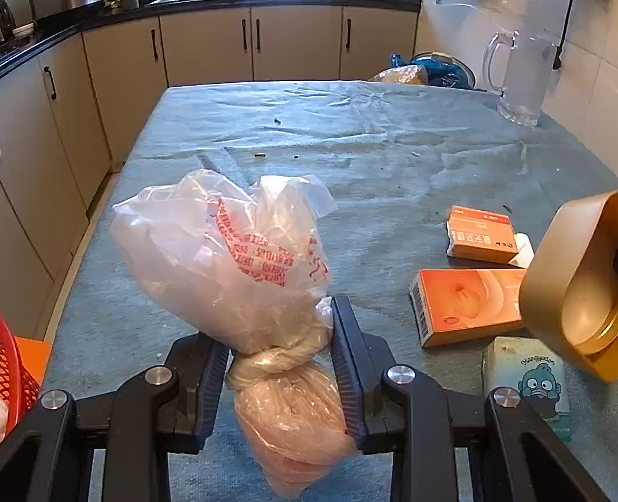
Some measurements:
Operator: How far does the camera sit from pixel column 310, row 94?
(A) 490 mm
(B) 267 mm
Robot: A
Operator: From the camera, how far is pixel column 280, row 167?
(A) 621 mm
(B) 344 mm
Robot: B
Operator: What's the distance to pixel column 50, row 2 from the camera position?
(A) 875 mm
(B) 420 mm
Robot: A
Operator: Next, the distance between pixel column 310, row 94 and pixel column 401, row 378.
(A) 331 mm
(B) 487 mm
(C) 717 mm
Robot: B
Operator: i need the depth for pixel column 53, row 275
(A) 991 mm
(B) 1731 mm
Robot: A
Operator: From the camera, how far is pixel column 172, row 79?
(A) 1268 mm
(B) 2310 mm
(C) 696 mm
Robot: A
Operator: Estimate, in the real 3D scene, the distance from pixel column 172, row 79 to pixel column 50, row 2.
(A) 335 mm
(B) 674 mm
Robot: B
